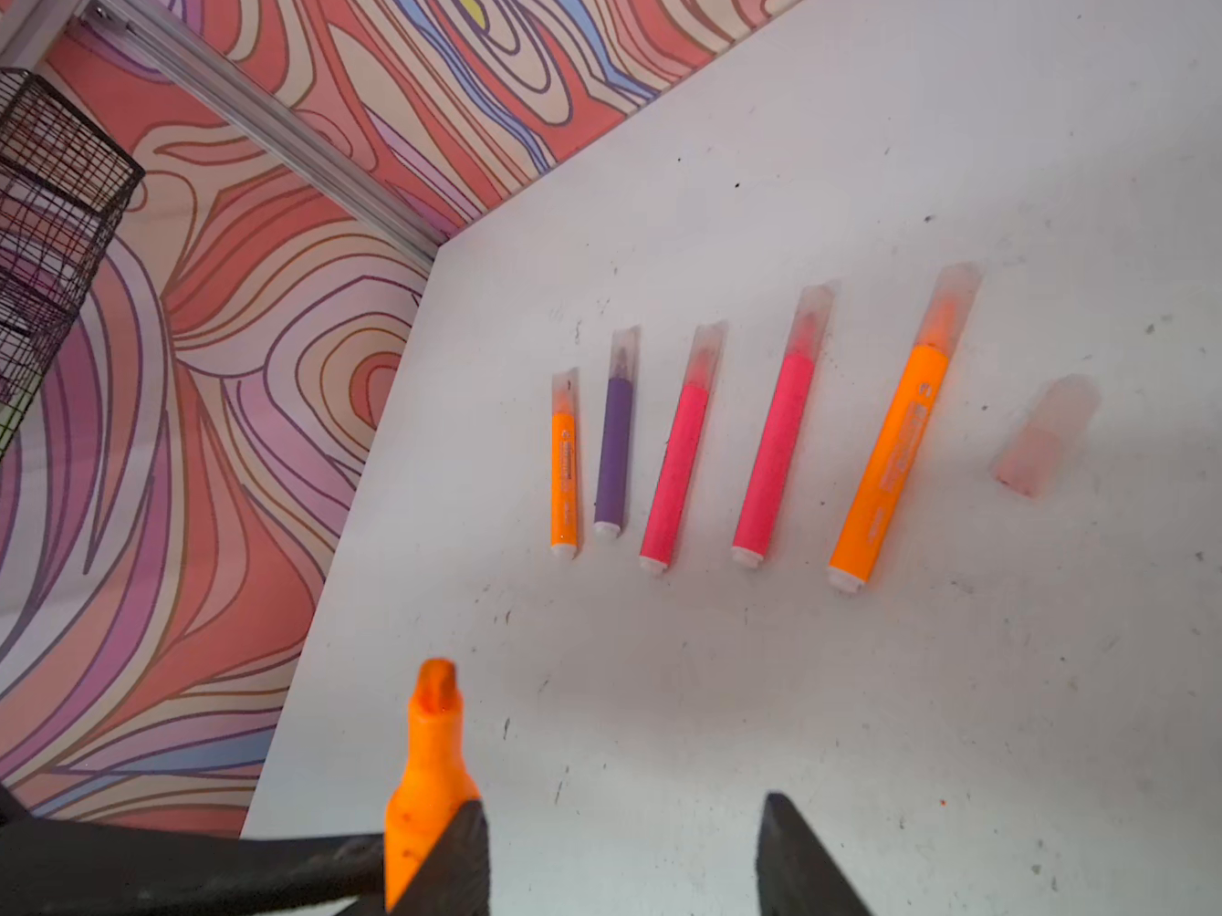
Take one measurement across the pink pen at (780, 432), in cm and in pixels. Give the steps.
True span: about 13.9 cm
Edge pixels: (745, 565), (821, 285)
Span in pixels = sqrt((821 - 745)^2 + (565 - 285)^2) = 290 px
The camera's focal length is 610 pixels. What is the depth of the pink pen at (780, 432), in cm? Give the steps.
Distance from the camera = focal length * true span / span in pixels = 610 * 13.9 / 290 = 29.2 cm
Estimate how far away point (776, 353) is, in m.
0.319
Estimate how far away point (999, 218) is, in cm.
26.3
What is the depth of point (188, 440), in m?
0.589
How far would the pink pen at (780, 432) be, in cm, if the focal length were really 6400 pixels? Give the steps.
Distance from the camera = focal length * true span / span in pixels = 6400 * 13.9 / 290 = 306.8 cm
